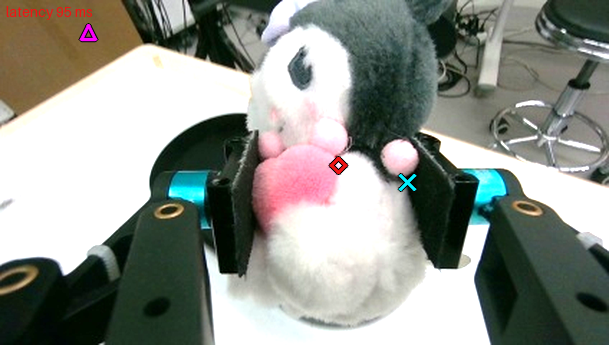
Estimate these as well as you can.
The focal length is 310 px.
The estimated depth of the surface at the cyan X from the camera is 102 mm.
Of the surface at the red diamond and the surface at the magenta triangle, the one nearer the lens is the surface at the red diamond.
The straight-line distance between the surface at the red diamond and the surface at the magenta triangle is 1800 mm.
